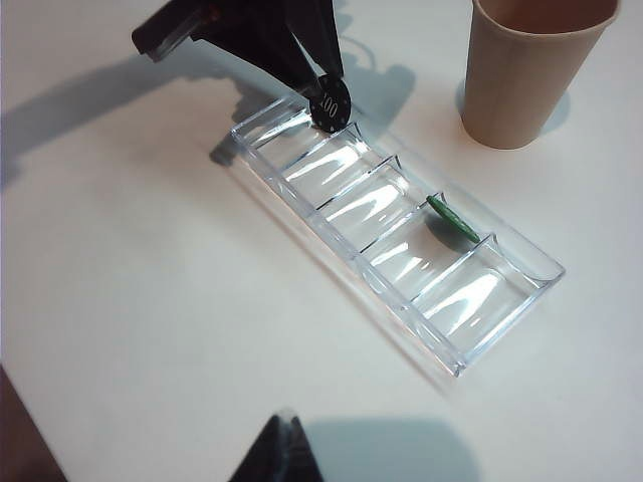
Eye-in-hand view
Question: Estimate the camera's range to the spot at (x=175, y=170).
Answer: Approx. 32.2 centimetres

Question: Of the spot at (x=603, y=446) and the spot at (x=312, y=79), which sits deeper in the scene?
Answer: The spot at (x=312, y=79)

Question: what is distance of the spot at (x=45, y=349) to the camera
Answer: Approx. 26.0 centimetres

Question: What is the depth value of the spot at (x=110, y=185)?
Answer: Approx. 31.9 centimetres

